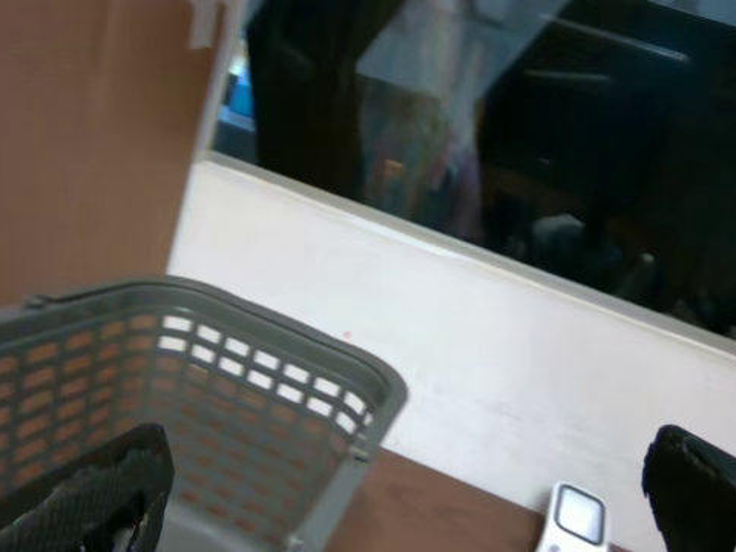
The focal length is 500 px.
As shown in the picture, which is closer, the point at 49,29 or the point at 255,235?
the point at 49,29

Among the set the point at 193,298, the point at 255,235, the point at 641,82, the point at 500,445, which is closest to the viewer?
the point at 193,298

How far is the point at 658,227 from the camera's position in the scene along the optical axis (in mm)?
746

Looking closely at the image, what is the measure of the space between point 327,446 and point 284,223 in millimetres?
451

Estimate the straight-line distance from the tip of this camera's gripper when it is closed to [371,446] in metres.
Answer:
0.273

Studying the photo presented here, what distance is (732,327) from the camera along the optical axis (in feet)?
2.430

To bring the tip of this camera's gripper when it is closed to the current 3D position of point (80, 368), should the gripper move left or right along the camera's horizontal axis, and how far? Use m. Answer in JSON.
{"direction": "left", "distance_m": 0.263}

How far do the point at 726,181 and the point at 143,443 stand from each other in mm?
869

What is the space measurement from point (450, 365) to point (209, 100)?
1.966 feet

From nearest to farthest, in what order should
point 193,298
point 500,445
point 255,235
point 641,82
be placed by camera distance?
point 193,298
point 641,82
point 500,445
point 255,235

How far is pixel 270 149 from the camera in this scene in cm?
88.8

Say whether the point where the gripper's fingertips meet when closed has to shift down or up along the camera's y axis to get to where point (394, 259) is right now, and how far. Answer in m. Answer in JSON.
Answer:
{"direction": "up", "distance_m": 0.060}

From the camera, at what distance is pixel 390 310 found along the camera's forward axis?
830 mm

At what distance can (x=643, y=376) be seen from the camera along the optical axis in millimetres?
740

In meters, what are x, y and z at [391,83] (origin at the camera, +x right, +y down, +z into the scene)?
(0.040, -0.316, 0.816)

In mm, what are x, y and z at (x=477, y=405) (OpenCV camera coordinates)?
(182, 214, 811)

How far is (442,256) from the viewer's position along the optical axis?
0.797 m

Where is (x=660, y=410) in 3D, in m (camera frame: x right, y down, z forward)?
(0.455, 0.209, 0.738)

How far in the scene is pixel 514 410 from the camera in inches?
31.34

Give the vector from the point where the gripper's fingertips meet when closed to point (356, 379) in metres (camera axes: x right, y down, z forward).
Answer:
(-0.016, 0.067, 0.392)

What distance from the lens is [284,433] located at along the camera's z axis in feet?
1.717

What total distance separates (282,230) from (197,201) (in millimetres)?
167

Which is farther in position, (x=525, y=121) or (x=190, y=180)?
(x=190, y=180)

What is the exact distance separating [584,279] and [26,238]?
30.70 inches

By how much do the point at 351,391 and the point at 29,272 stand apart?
444 millimetres

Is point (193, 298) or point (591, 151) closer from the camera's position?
point (193, 298)

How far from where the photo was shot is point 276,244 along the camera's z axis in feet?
2.845
